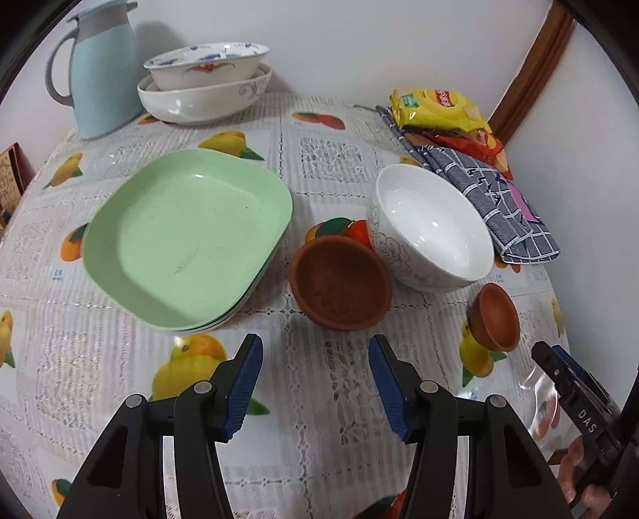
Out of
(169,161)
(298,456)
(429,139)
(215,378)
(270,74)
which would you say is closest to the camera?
(215,378)

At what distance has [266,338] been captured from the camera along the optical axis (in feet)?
0.519

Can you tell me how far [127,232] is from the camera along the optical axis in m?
0.152

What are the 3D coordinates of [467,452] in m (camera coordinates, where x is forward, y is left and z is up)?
(0.140, -0.131, -0.150)

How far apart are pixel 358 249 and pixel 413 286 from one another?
0.051 metres

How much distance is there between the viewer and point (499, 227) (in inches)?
8.66

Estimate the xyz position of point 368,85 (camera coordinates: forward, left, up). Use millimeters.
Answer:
(371, -105, 385)

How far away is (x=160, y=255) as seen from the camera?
0.506 ft

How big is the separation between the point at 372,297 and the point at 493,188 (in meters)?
0.312

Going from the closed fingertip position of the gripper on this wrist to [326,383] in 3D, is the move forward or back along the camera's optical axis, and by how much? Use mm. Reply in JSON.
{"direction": "forward", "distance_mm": 22}

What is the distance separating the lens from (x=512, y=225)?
27.6cm

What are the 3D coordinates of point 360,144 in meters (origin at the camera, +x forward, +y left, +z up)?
(0.297, -0.061, 0.183)

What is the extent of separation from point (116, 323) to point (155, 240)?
7.0cm

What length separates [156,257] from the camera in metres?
0.153

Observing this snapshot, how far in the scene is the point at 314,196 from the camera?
0.231 m

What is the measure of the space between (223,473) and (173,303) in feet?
0.380

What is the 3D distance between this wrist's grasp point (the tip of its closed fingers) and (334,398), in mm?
50

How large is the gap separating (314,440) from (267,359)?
62 mm

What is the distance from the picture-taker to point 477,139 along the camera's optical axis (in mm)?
346

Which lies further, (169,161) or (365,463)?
(169,161)

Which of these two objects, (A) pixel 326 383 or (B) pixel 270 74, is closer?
(A) pixel 326 383

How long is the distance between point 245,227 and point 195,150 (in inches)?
3.43

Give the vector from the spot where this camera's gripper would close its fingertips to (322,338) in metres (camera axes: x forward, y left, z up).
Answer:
(0.038, -0.005, -0.007)

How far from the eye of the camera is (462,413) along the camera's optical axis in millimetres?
63

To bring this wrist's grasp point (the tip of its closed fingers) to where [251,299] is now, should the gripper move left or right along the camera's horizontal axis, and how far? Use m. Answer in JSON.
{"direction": "left", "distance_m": 0.045}

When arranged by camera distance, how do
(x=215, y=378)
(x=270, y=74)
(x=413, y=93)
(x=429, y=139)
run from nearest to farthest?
(x=215, y=378) < (x=270, y=74) < (x=413, y=93) < (x=429, y=139)

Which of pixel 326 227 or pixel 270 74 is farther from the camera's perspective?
pixel 270 74
